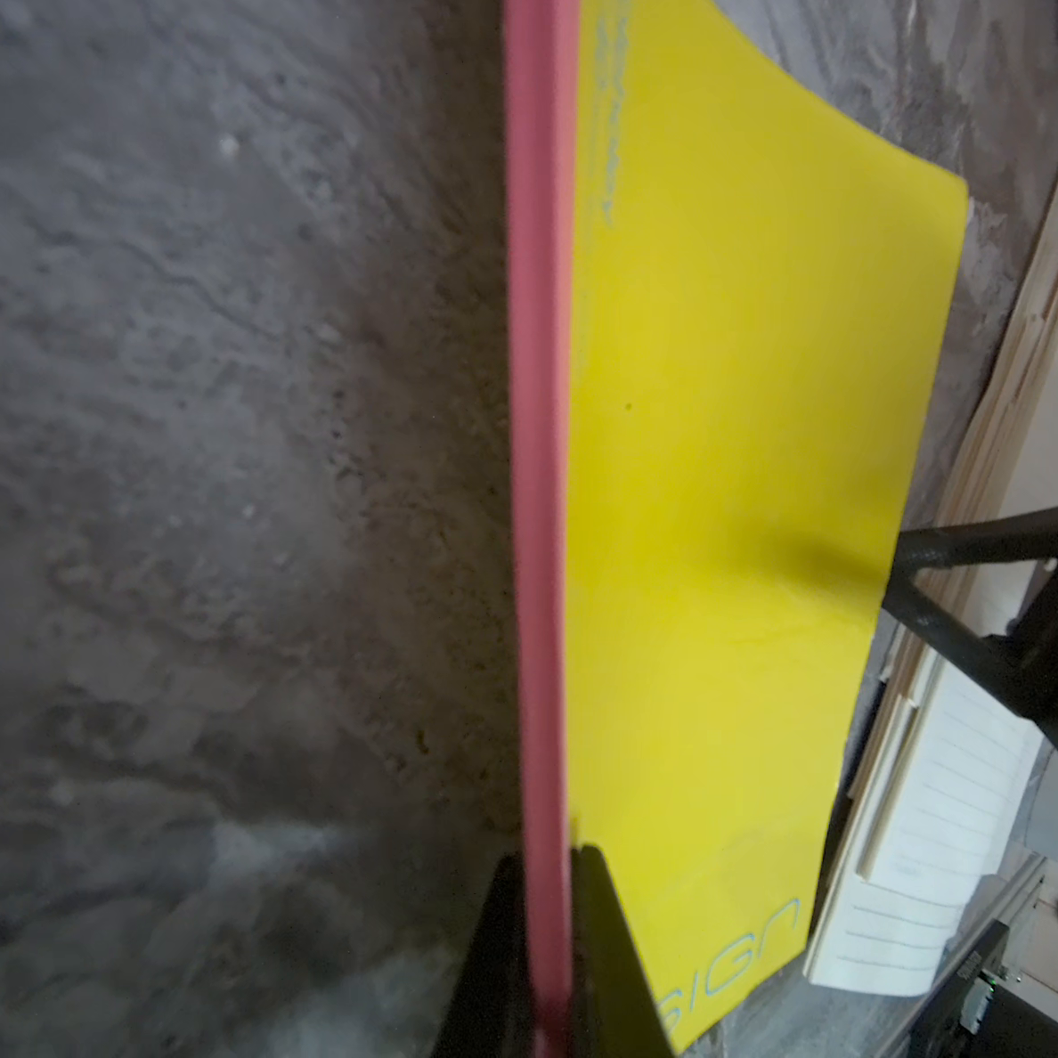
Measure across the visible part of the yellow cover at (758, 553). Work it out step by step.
Real span: about 21.2 cm
Opposite edges: (744, 996), (775, 66)
Span in the image = sqrt((775 - 744)^2 + (996 - 66)^2) = 931 px
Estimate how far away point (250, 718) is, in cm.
7.1
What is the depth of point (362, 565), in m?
0.08
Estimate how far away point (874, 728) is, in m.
0.20
